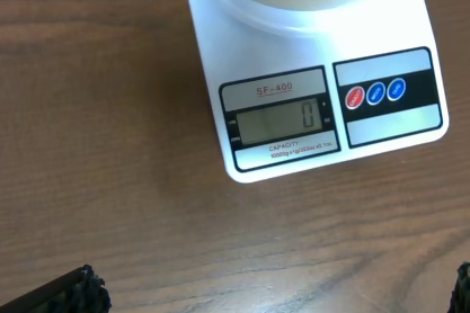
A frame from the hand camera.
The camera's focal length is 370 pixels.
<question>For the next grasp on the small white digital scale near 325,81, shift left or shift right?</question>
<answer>Right, judging by the image.</answer>
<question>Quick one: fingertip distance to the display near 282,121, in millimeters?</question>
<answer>Estimated at 144 millimeters.</answer>
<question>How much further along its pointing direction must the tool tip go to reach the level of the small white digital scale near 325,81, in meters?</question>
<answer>It's 0.16 meters.</answer>
